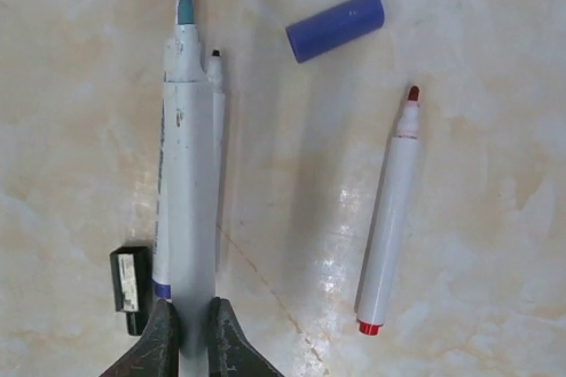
- How big is the cap seen at [348, 21] along its longest side? A rough figure will do. Reply in plain English.
- around 31 millimeters
- Let's figure out how wide the cap seen at [348, 21] is. A rough figure will do. Reply in plain English.
- It measures about 12 millimeters.
